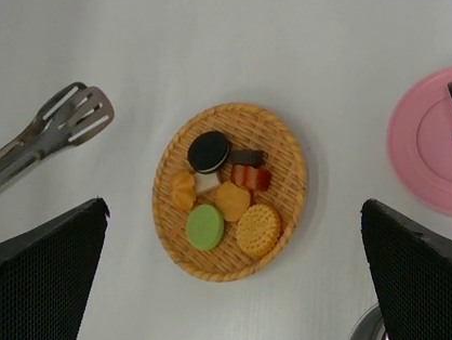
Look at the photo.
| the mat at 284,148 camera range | 401 millimeters. |
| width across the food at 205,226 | 46 millimeters. |
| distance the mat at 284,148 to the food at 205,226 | 109 millimeters. |
